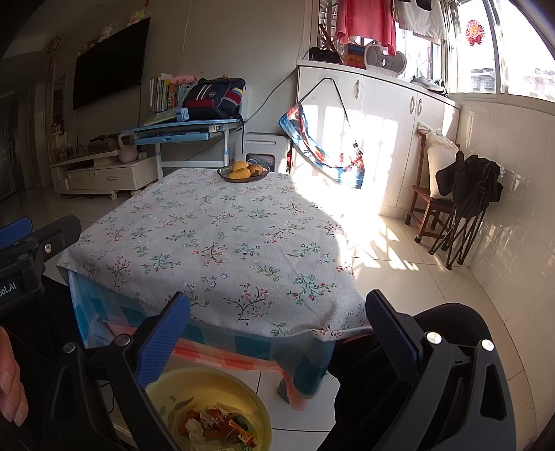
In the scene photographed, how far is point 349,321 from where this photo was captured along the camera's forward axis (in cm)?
22.8

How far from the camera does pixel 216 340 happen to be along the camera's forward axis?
291 millimetres

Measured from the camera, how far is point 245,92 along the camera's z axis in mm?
1237

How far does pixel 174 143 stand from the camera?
1537mm

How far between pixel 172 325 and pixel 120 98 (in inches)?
90.39

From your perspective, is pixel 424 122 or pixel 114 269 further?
pixel 424 122

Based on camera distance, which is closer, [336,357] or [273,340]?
[336,357]

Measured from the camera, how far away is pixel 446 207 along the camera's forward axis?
99.9cm

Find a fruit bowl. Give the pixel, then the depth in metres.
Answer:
[243, 171], 0.564 metres

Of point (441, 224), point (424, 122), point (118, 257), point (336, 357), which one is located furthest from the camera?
point (441, 224)

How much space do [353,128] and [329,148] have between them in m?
0.205

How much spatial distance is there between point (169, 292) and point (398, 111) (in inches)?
58.77

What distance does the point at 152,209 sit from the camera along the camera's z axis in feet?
1.337

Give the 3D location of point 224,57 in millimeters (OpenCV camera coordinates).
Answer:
(-396, -1259, 1236)

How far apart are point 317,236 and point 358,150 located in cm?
110.8

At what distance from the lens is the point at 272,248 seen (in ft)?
1.009

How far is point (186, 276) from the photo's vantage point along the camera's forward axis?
243 millimetres

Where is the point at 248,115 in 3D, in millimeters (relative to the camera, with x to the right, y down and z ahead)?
(-213, -803, 1449)
